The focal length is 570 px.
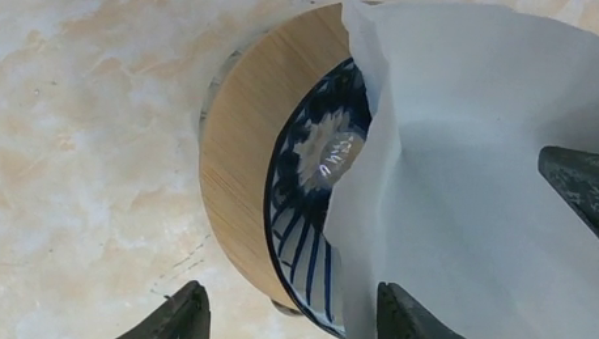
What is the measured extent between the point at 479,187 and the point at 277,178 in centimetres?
5.9

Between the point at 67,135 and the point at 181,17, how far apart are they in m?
0.083

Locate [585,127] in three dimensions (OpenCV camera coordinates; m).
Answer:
(0.072, -0.010, 0.145)

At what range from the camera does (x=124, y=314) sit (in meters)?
0.311

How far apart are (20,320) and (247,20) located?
20.1 centimetres

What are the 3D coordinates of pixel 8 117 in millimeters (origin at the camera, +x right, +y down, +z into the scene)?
(-144, -25, 279)

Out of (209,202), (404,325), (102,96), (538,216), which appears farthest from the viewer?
(102,96)

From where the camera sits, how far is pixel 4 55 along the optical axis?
0.274m

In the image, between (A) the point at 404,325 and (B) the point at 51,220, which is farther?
(B) the point at 51,220

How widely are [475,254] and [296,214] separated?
0.180 ft

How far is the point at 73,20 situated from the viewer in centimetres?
27.9

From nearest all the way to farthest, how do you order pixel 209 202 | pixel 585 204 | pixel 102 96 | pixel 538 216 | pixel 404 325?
pixel 404 325 < pixel 585 204 < pixel 538 216 < pixel 209 202 < pixel 102 96

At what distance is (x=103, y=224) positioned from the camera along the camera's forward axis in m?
0.299

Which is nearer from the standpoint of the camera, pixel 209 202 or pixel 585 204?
pixel 585 204

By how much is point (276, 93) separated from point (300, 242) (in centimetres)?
6.1

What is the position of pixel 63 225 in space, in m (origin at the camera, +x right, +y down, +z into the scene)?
(-0.125, 0.030, 0.295)

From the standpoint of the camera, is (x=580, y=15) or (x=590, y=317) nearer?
(x=590, y=317)

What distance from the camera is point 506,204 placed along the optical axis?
6.42 inches

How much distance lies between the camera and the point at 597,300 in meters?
0.157

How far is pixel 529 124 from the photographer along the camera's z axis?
0.500 ft

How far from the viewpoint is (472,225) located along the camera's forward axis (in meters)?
0.167

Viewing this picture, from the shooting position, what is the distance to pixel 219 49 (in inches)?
11.74

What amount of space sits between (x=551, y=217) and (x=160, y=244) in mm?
212
